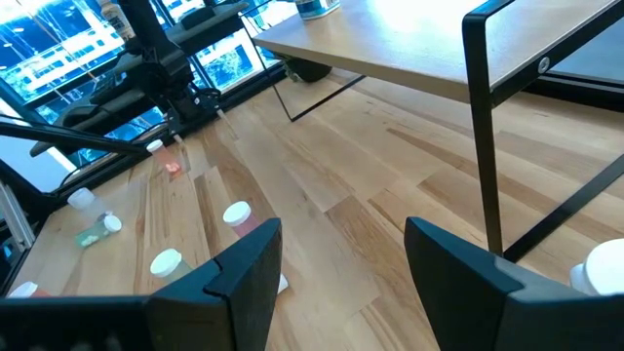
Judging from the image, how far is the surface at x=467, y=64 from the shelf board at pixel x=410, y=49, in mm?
79
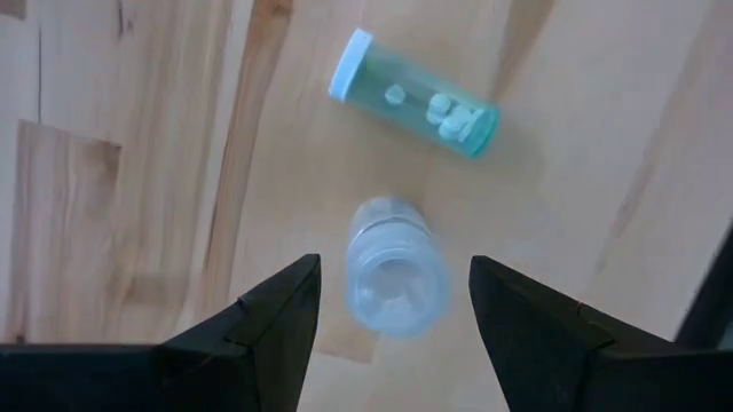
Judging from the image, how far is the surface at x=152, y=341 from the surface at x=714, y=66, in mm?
280
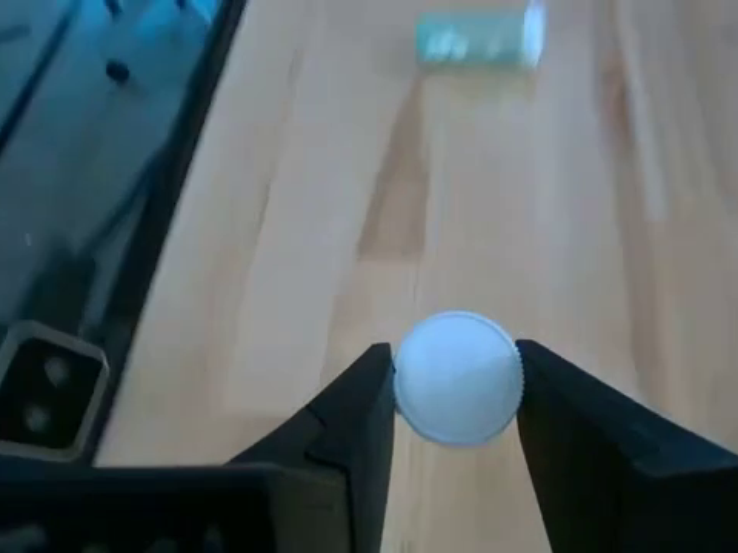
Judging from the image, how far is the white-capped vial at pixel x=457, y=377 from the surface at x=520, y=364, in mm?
12
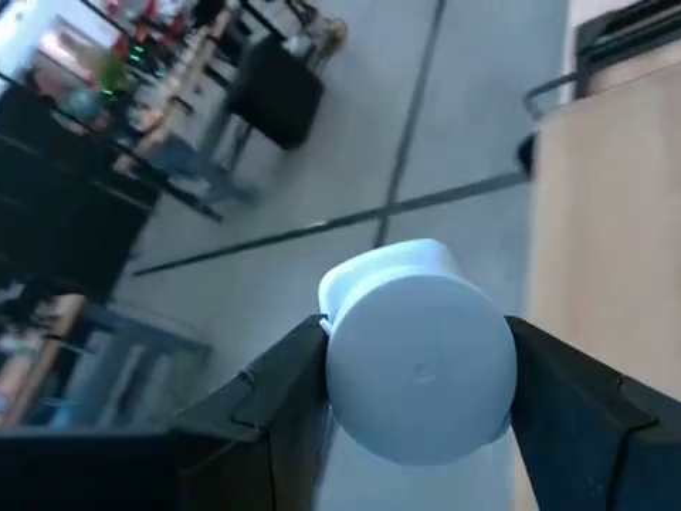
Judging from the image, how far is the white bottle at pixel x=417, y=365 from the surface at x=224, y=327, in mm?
2965
